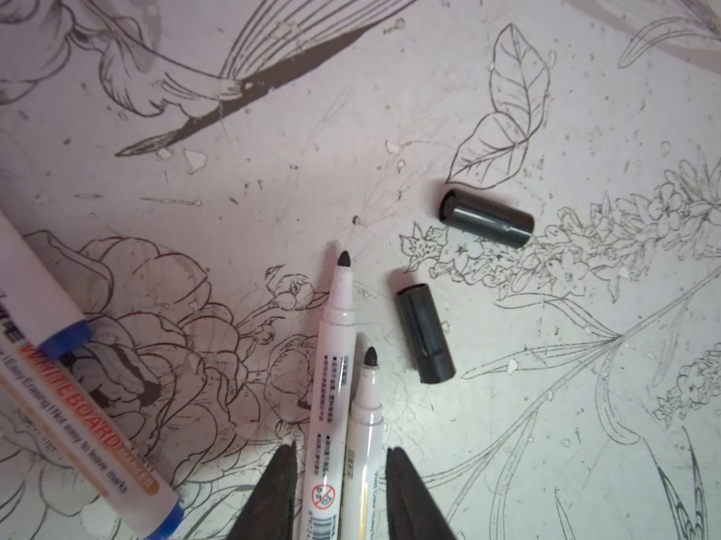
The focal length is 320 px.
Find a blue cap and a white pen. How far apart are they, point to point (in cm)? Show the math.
Blue cap: pixel (161, 534), depth ≈ 10.5 cm
White pen: pixel (325, 442), depth ≈ 11.5 cm
Offset in the image plane ≈ 5.7 cm
Depth offset = 11.5 - 10.5 = 1.0 cm
Straight-line distance = √(offset in the image plane² + depth offset²) = √(5.7² + 1.0²) = 5.8 cm
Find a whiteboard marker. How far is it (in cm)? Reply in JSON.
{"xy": [58, 406], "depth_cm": 9.7}
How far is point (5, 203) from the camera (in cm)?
10.1
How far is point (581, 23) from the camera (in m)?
0.138
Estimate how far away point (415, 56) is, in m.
0.125
